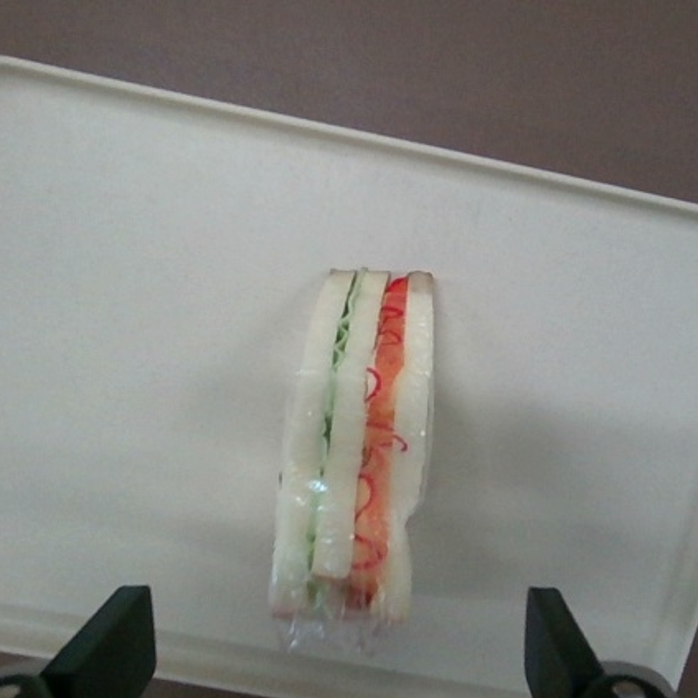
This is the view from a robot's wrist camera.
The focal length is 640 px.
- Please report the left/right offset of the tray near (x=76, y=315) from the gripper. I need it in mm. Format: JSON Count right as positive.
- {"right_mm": -127}
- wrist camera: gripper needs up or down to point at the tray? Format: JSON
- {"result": "up"}
